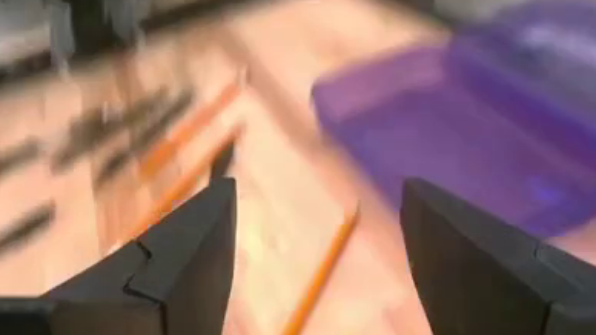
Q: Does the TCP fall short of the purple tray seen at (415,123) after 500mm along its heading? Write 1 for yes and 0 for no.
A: 0
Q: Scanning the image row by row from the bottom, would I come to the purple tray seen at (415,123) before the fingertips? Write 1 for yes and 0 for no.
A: 0
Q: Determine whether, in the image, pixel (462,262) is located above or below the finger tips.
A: below
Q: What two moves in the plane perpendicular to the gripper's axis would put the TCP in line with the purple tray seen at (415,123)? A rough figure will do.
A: right 110mm, down 104mm
